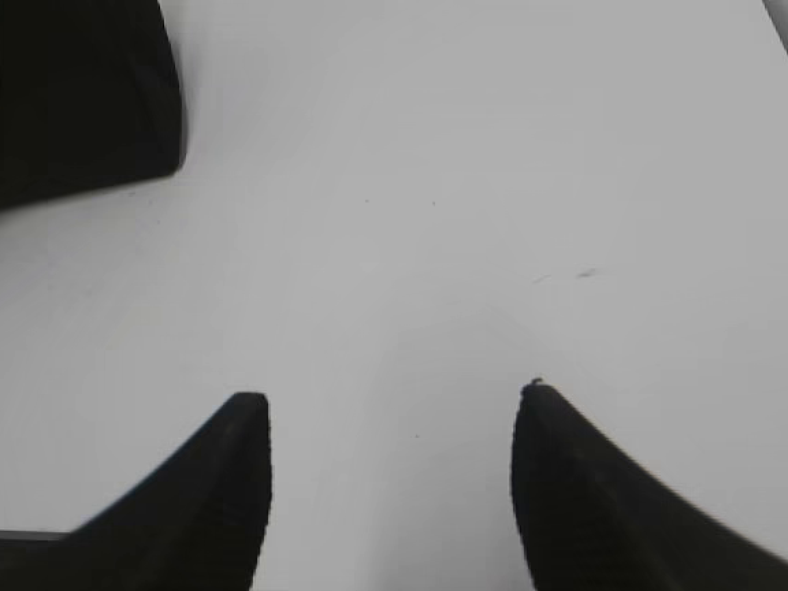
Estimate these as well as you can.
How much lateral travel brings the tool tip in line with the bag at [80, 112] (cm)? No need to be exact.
18 cm to the left.
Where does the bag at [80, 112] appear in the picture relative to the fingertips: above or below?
Above.
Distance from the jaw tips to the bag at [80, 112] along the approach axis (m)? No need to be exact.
0.31 m.
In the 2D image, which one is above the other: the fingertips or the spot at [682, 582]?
The fingertips.
